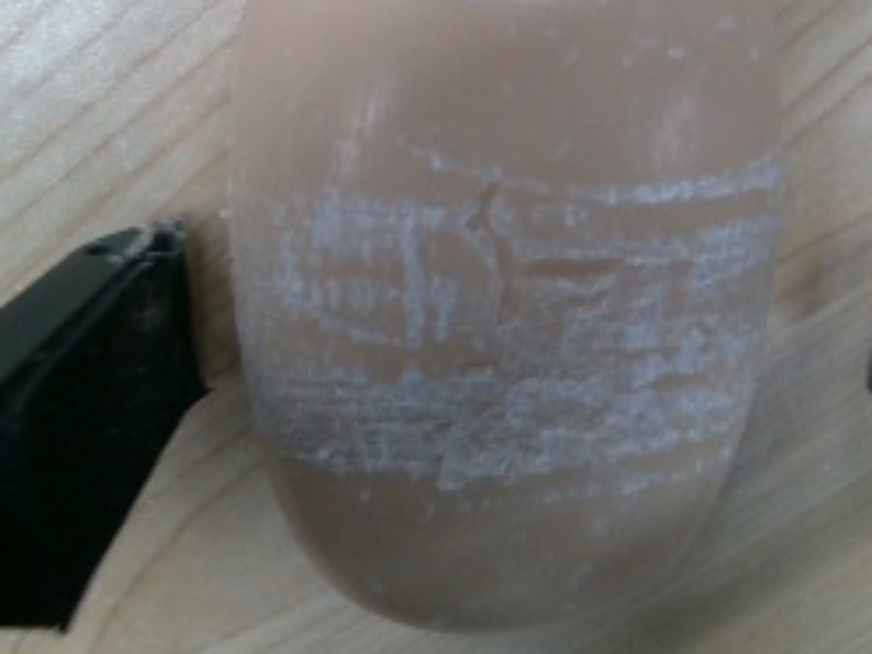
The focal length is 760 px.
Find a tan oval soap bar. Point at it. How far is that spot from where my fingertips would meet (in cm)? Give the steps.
Where the fingertips would meet: pixel (520, 295), depth ≈ 11.4 cm
Tan oval soap bar: pixel (502, 225), depth ≈ 6.3 cm
Forward = object depth - fingertip depth = 6.3 - 11.4 = -5.1 cm
Right of the fingertips ≈ -0.6 cm
Down from the fingertips ≈ -0.9 cm
Total distance = √(forward² + right² + down²) = √((-5.1)² + (-0.6)² + (-0.9)²) = 5.2 cm
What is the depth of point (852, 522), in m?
0.116
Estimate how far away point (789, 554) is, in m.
0.117
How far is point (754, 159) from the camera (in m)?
0.069
